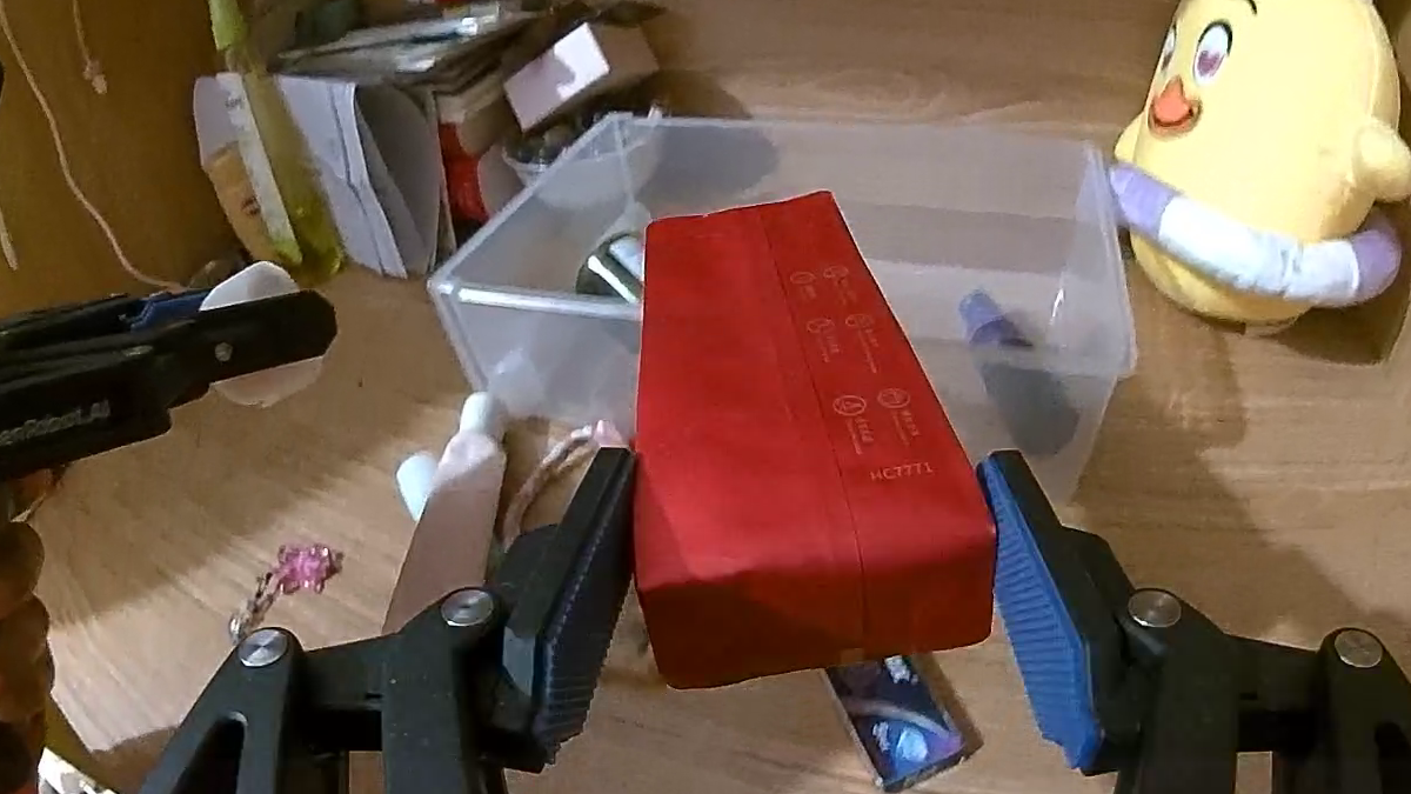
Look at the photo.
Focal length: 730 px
In the image, which direction should the yellow plush chick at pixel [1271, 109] be nudged to increase its distance from the red pack, left or right?
right
For an arm entering from the left edge of the camera's view, which of the yellow plush chick or the red pack is first in line?
the red pack
If y counts upward from the bottom of the image, does max(y of the yellow plush chick, y of the red pack) equal the y of the yellow plush chick?
yes
Cropping in from just one edge, from which edge, top or bottom, would the red pack survive longer than the yellow plush chick?
top
In a camera coordinate system whose z axis points into the scene, would the red pack sit at a lower z than the yellow plush chick?
yes
If the rule is 'grab the red pack unless it is closer to the camera than the yellow plush chick', should the red pack be grabbed?
no
